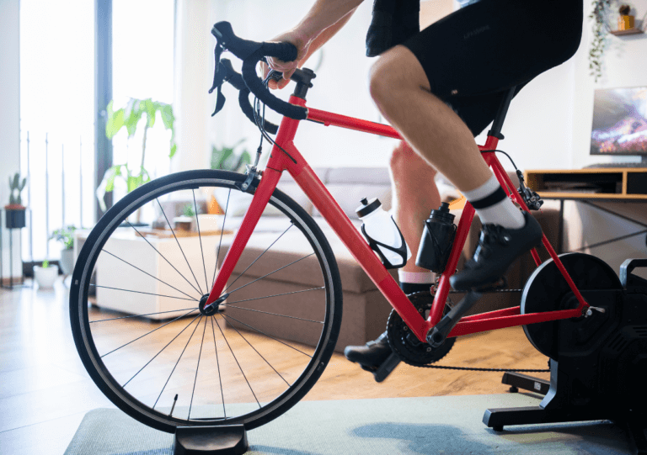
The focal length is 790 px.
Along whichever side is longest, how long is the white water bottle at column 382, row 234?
0.20 m
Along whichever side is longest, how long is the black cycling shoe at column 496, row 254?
0.25 m
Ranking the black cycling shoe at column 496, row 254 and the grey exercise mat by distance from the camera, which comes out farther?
the grey exercise mat
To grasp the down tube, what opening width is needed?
0.05 m
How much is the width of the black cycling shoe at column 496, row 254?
0.11 m
